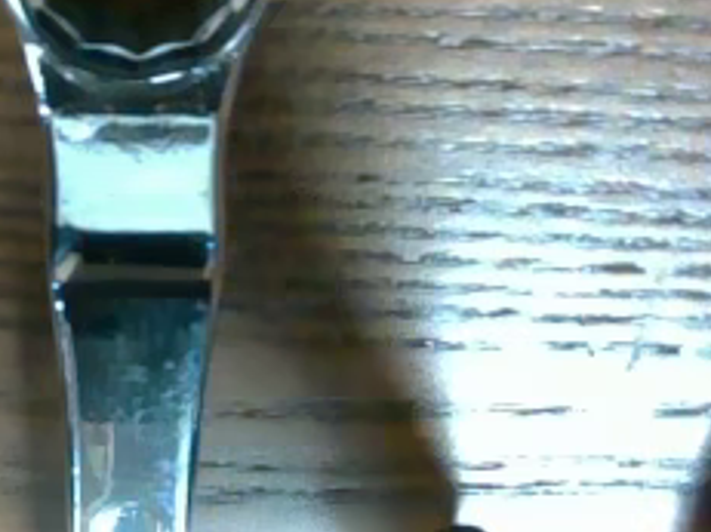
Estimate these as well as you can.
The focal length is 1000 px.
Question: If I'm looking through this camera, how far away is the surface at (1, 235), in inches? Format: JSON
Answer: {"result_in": 3.1}

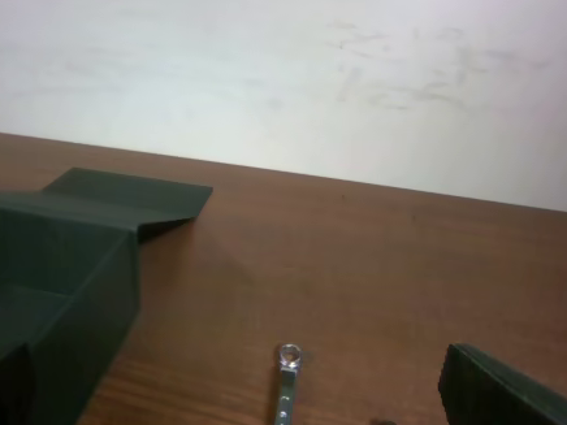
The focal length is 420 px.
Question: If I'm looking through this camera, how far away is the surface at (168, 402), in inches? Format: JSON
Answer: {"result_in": 10.8}

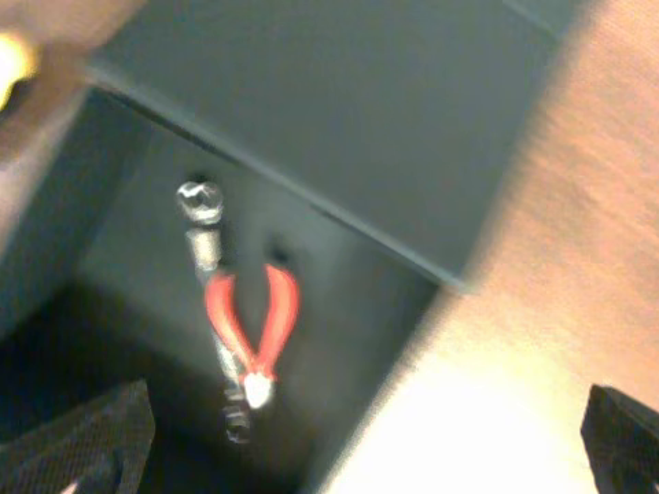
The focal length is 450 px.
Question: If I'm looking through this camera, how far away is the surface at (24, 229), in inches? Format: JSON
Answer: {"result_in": 8.9}

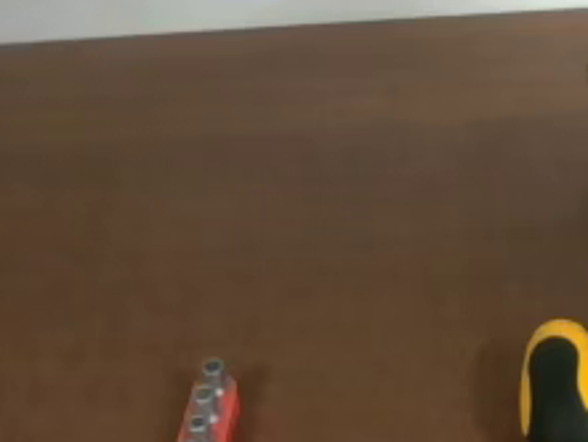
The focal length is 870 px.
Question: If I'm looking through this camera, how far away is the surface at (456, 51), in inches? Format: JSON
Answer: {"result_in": 21.9}

